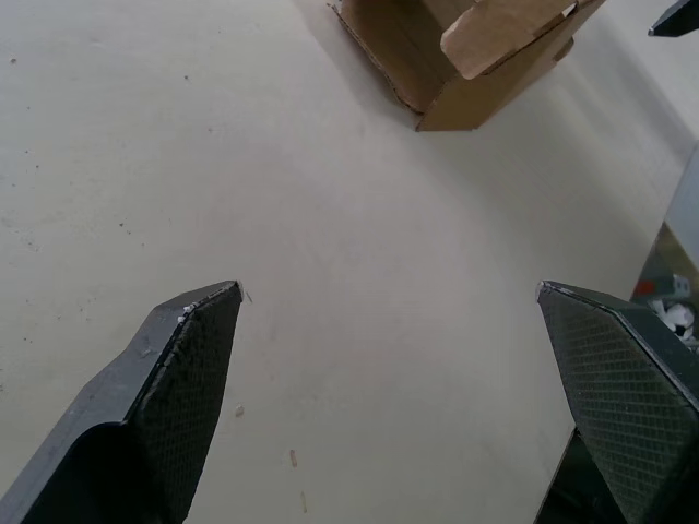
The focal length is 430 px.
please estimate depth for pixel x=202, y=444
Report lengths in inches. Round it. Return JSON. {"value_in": 3}
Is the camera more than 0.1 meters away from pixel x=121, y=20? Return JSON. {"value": true}
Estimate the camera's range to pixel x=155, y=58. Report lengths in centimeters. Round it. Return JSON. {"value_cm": 14}
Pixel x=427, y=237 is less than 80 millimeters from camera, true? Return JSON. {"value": false}
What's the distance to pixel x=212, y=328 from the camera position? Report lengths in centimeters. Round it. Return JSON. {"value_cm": 8}
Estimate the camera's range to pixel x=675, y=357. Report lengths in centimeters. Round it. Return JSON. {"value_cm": 6}
